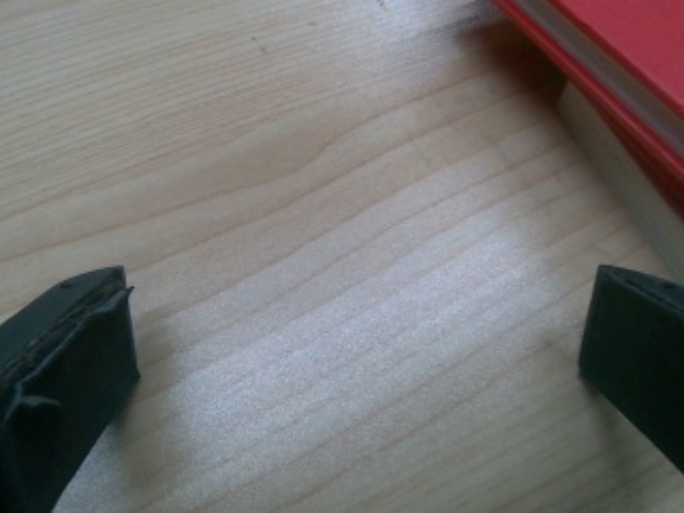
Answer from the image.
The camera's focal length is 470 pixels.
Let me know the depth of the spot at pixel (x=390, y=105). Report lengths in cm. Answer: 13.1
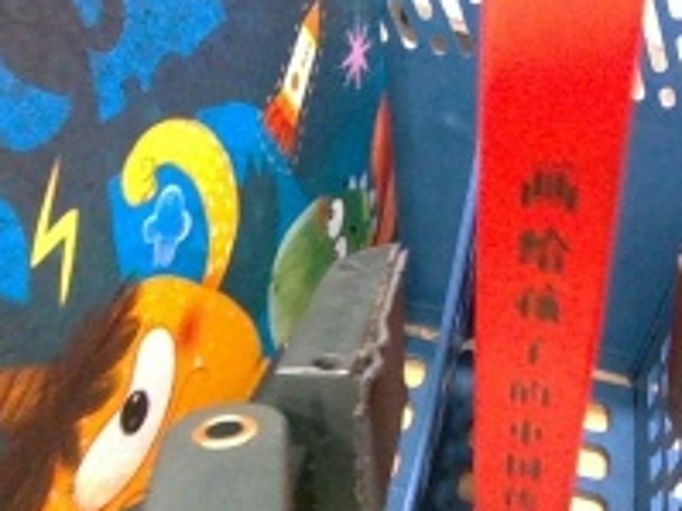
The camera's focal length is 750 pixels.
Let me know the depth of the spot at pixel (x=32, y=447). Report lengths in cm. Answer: 12.9
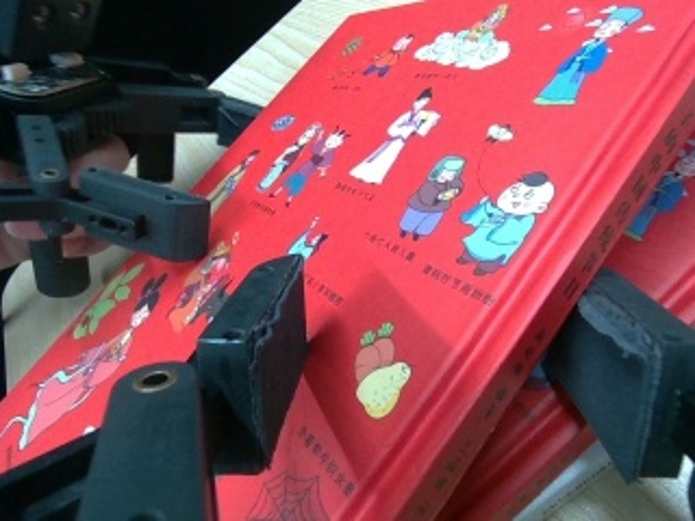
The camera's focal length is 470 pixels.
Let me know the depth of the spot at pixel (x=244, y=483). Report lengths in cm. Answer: 8.8
